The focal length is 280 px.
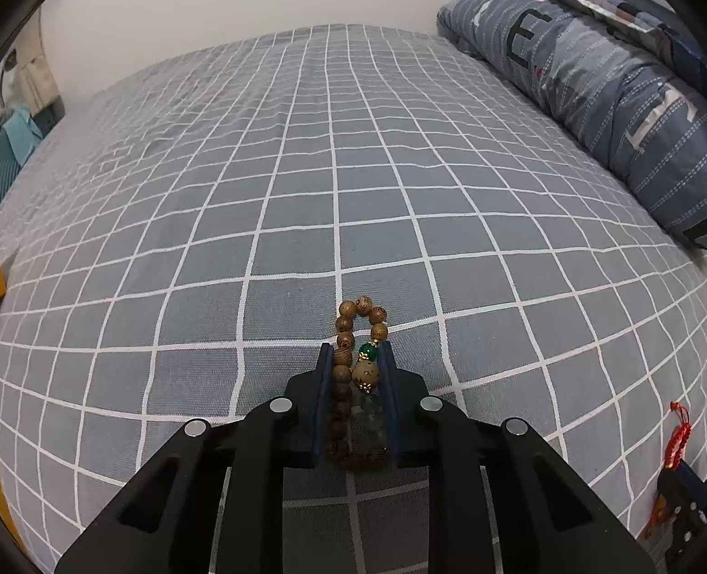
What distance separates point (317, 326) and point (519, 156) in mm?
286

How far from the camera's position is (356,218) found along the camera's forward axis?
0.174 m

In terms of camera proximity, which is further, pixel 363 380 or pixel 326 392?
pixel 363 380

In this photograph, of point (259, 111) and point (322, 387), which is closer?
point (322, 387)

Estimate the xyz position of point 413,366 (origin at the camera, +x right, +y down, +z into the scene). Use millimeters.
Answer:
(26, 34, 116)

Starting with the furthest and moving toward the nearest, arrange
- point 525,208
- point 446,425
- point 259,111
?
point 259,111 > point 525,208 > point 446,425

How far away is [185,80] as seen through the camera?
0.433 m

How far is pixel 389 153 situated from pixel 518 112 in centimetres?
34.1

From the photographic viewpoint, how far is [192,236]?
16.5 cm

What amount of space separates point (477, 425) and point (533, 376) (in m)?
0.067

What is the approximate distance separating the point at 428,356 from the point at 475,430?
0.057 meters

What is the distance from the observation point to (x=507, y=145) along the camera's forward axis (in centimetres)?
26.3

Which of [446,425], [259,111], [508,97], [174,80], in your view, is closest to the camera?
[446,425]

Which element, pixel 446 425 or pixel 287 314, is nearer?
pixel 446 425

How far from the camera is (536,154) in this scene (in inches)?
10.18

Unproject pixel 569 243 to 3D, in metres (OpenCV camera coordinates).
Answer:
(0.164, -0.033, 0.166)

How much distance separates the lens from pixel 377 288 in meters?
0.141

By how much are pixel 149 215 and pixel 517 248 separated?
278 millimetres

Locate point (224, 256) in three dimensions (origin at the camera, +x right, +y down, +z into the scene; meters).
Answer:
(-0.076, -0.018, 0.153)

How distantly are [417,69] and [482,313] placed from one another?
0.547 meters

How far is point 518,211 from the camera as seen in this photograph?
18.5cm

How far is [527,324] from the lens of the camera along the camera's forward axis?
0.127 metres

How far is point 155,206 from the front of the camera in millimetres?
188
